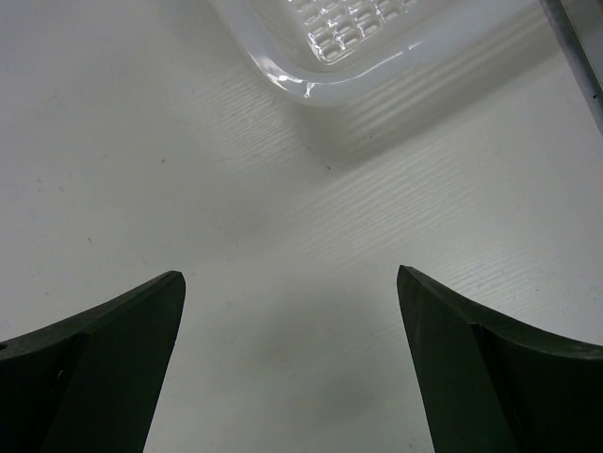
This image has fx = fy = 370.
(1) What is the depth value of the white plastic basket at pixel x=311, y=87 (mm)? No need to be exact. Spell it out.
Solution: One hundred sixty-two millimetres.
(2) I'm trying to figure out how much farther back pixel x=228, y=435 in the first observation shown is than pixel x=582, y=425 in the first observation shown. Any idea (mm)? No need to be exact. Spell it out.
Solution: Two hundred forty-seven millimetres.
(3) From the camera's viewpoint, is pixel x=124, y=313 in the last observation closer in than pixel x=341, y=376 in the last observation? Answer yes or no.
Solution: Yes.
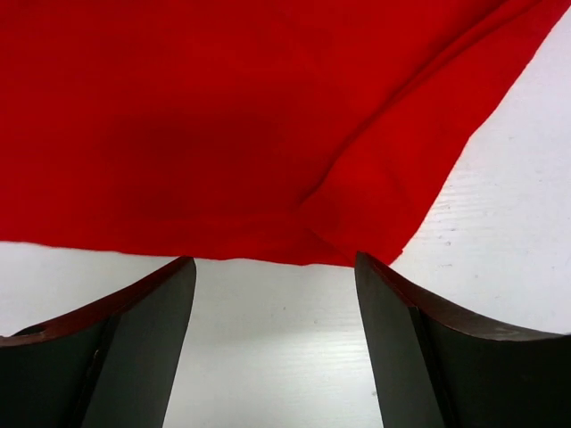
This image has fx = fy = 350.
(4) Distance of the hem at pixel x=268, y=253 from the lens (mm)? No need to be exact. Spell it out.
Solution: One hundred eighty-three millimetres.
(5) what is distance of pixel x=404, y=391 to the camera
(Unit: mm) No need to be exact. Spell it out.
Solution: Eighty-eight millimetres.
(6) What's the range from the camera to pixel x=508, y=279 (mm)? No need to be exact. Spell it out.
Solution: One hundred ninety-seven millimetres.
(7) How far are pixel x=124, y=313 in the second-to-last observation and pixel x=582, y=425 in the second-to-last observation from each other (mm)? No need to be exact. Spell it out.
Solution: One hundred one millimetres.
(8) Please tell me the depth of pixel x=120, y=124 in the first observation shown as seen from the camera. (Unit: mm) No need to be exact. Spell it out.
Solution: Two hundred seventy-six millimetres.
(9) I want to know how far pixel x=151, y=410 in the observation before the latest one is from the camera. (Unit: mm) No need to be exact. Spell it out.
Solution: One hundred seventeen millimetres.
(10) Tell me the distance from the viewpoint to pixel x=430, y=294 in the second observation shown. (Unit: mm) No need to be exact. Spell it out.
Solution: Ninety-seven millimetres.
